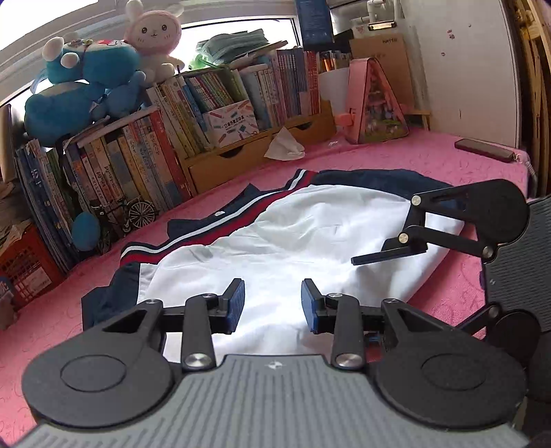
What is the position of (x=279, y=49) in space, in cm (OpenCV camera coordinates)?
(1.4, -51.1, 63.3)

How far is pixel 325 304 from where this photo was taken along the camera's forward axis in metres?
0.104

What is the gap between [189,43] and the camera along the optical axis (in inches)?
23.49

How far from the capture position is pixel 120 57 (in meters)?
0.393

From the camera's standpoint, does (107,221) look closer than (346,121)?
Yes

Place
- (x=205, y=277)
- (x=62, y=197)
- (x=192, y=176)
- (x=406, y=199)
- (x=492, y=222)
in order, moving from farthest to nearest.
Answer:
(x=192, y=176) > (x=62, y=197) > (x=406, y=199) > (x=205, y=277) > (x=492, y=222)

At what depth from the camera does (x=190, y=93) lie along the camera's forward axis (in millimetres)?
565

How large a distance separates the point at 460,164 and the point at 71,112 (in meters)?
0.829

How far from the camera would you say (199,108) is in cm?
59.3

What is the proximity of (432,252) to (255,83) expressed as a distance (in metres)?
0.610

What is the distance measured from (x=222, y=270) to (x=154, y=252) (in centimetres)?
11.5

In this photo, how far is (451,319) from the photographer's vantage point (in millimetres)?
170

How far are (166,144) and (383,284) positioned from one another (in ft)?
1.685

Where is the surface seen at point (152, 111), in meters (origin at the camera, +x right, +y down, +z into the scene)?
(-0.268, -0.246, 0.479)

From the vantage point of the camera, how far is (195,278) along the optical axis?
26.5 centimetres

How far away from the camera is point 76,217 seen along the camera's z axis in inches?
16.06

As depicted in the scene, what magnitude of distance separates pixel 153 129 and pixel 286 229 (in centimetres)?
41.7

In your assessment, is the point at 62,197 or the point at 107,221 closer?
the point at 62,197

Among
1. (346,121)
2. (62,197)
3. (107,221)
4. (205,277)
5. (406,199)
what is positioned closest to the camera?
(205,277)

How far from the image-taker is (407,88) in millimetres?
649

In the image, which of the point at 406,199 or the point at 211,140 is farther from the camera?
the point at 211,140

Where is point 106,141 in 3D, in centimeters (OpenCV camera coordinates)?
(-37.0, -17.9, 45.7)

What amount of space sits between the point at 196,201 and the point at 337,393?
55.5cm
